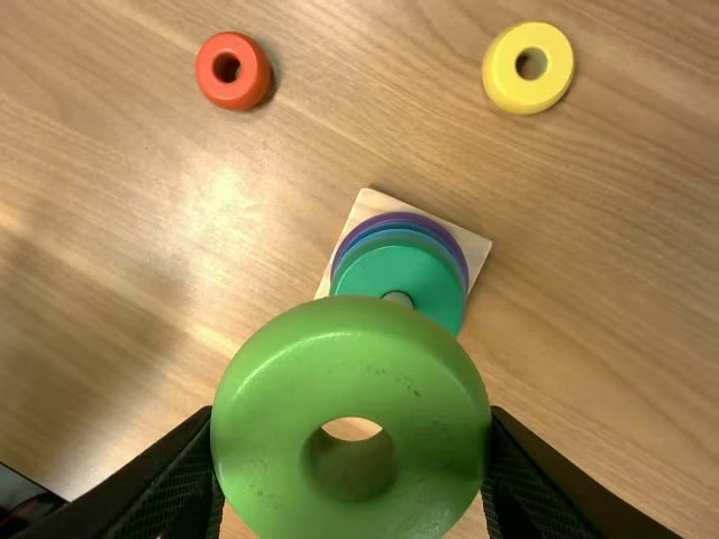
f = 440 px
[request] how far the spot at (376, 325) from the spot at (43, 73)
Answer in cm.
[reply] 32.3 centimeters
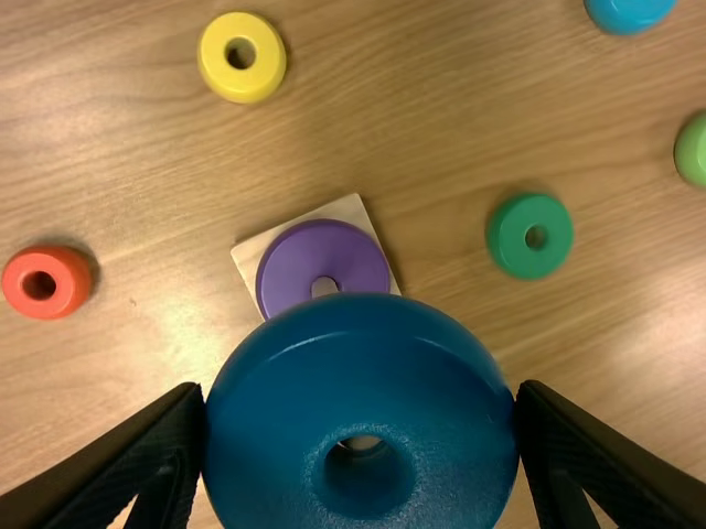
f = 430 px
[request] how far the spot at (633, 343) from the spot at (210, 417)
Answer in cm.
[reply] 34.8 centimeters
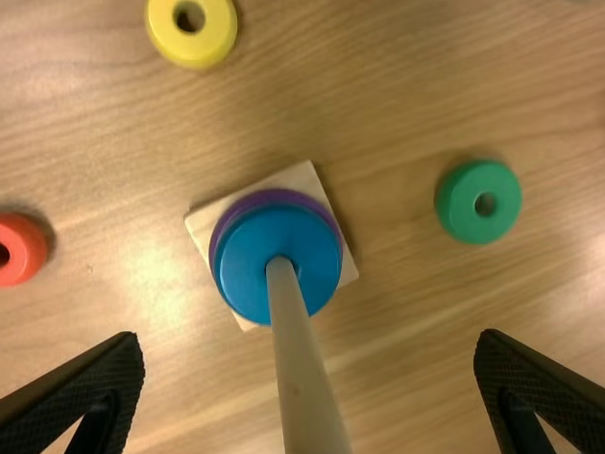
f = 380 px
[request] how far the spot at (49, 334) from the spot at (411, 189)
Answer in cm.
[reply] 25.8 centimeters
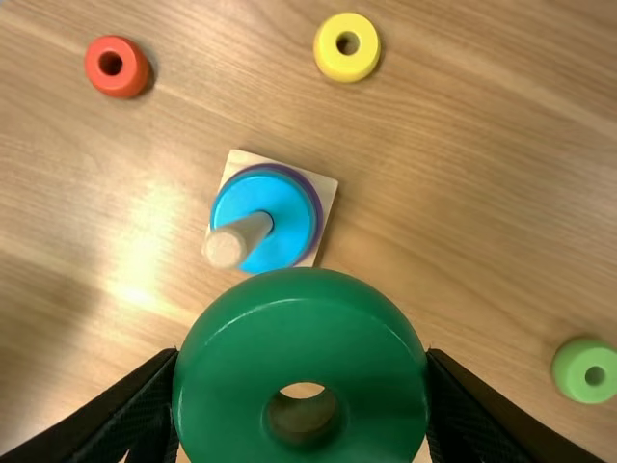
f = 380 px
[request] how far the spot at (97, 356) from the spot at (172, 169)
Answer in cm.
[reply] 16.8 centimeters
